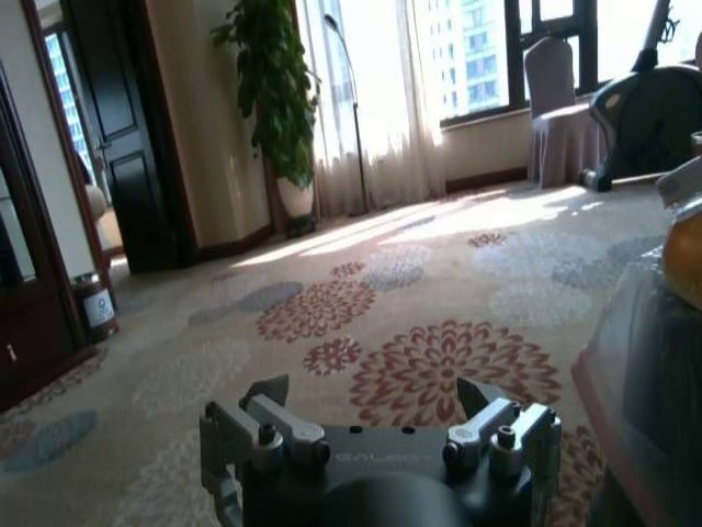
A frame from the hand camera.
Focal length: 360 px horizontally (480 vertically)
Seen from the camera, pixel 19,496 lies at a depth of 96 cm.
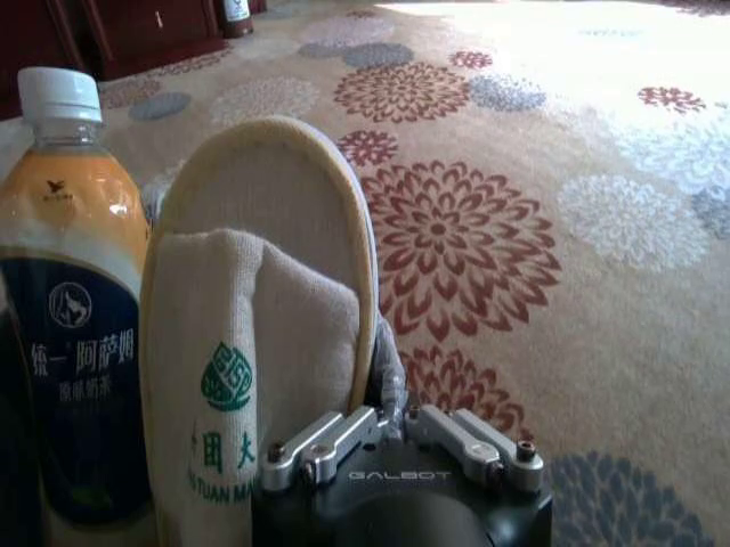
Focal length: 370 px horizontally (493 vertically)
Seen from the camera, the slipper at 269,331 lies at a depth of 14 cm.
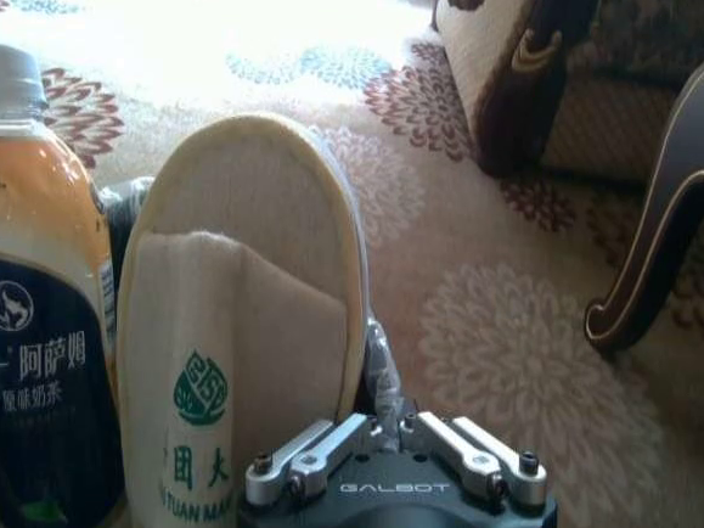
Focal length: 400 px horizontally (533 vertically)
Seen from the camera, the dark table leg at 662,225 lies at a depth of 64 cm.
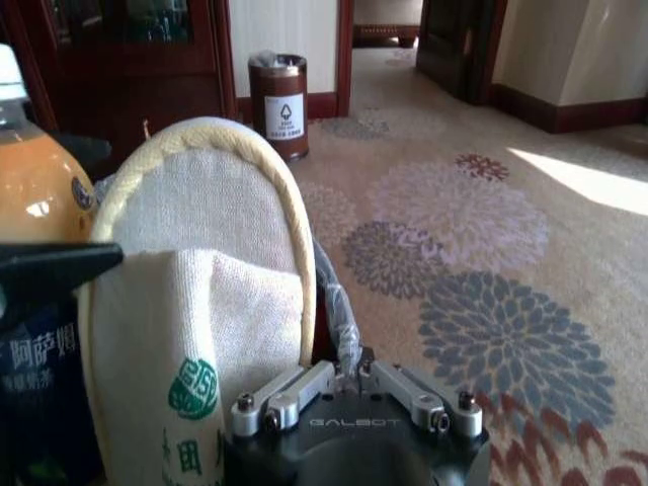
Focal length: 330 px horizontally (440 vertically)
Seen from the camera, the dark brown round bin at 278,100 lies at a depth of 116 cm.
